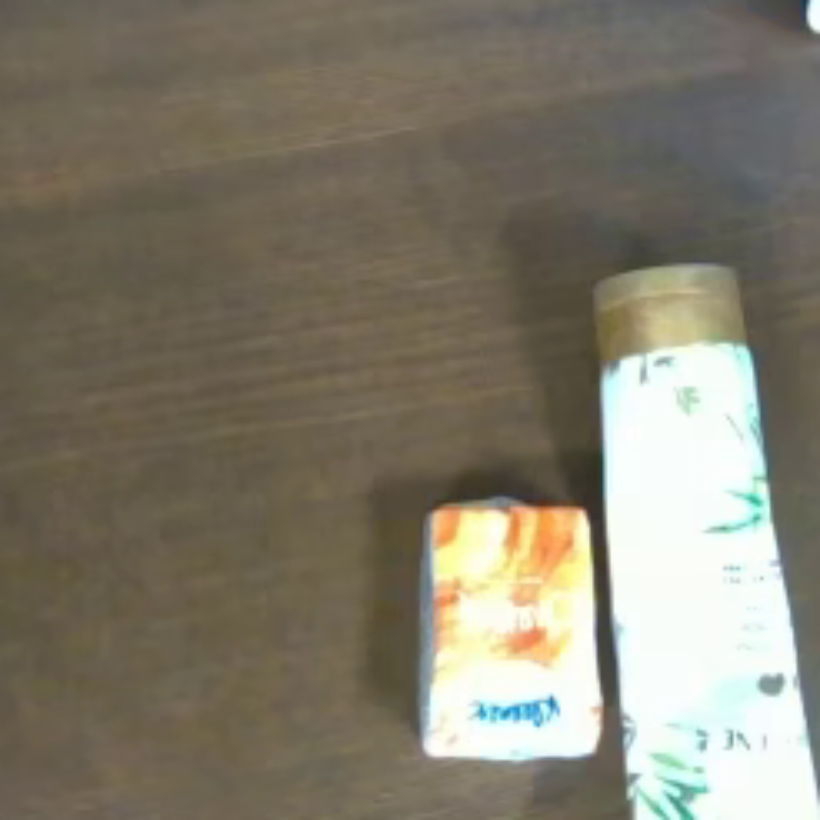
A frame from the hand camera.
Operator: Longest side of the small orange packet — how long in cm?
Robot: 7.7
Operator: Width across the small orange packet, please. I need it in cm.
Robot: 5.3
